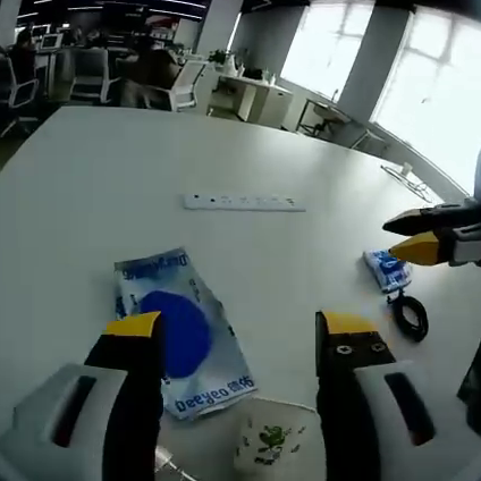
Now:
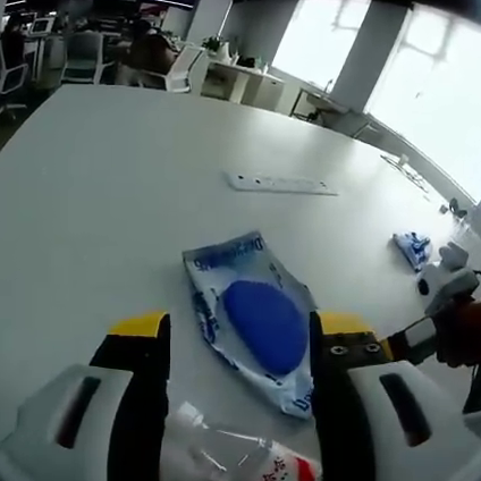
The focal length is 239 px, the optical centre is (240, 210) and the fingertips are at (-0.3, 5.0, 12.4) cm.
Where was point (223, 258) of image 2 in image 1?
[147, 270]
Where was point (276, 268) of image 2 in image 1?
[195, 283]
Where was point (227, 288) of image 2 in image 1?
[145, 296]
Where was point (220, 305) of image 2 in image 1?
[135, 309]
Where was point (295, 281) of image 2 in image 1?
[211, 297]
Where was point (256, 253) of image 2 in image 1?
[180, 268]
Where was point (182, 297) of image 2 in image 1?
[111, 302]
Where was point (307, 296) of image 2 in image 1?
[219, 311]
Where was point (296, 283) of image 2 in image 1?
[212, 298]
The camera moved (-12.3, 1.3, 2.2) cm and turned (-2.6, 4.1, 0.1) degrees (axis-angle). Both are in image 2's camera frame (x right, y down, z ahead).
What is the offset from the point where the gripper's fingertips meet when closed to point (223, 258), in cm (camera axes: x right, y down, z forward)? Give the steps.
Match in image 1: (147, 270)
Lens distortion: too large to triangulate
Estimated depth ≈ 26.1 cm
Right of the camera ≈ -1.9 cm
Down from the camera ≈ 5.4 cm
Offset = (right, down, depth) - fingertips = (-1.9, 5.4, 26.1) - (-0.3, 5.0, 12.4) = (-1.6, 0.4, 13.7) cm
Would the fingertips close on that exact spot? no
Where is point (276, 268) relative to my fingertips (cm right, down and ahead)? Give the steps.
Match in image 1: (195, 283)
Lens distortion: small
Without the rotation = (195, 283) rotated by (2.6, -4.1, -0.1) degrees = (178, 272)
Disparity in x = 178 - 276 = -98 px
Pixels from centre = 178 - 240 = -62 px
Depth = (focal length · move right - pixels from centre · move ahead) / disparity = (239 · (-12.3) - (-62) · 2.2) / (-98) = (-2939.7 - (-136.4)) / (-98) = -2803.3 / (-98) = 28.6 cm
Right of the camera ≈ 4.4 cm
Down from the camera ≈ 7.2 cm
Offset = (right, down, depth) - fingertips = (4.4, 7.2, 28.6) - (-0.3, 5.0, 12.4) = (4.7, 2.2, 16.2) cm
Would the fingertips close on that exact spot? no
